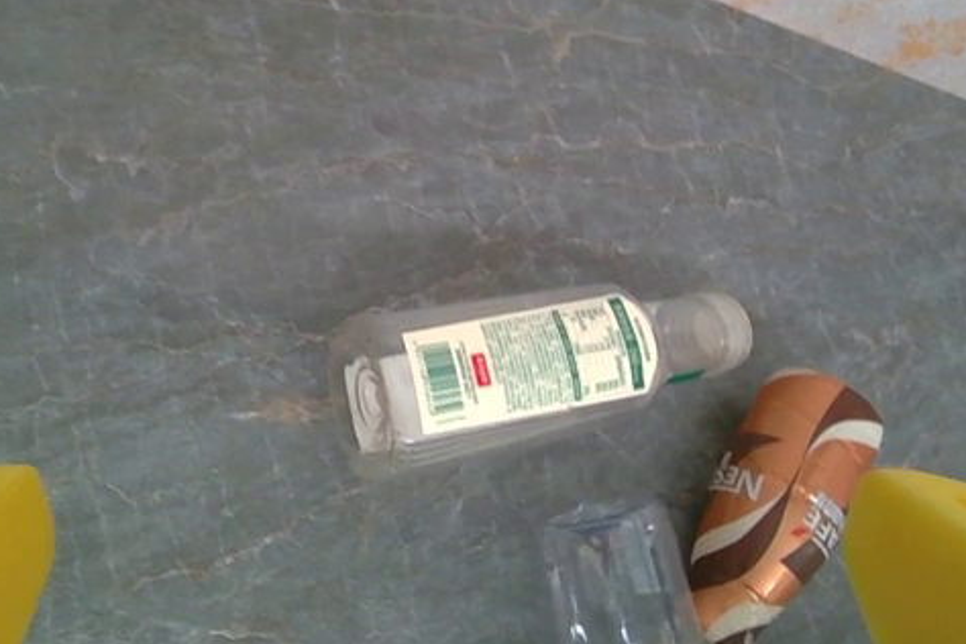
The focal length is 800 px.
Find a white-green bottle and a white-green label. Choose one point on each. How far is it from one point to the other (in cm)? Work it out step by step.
White-green bottle: pixel (453, 380), depth: about 29.3 cm
White-green label: pixel (539, 359), depth: about 31.3 cm
Offset across the image: about 3.4 cm
Depth offset = 31.3 - 29.3 = 2.0 cm
Distance = sqrt(offset across the image^2 + depth offset^2) = sqrt(3.4^2 + 2.0^2) = 3.9 cm
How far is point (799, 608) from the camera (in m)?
0.399
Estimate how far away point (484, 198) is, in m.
0.408
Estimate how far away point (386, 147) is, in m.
0.396
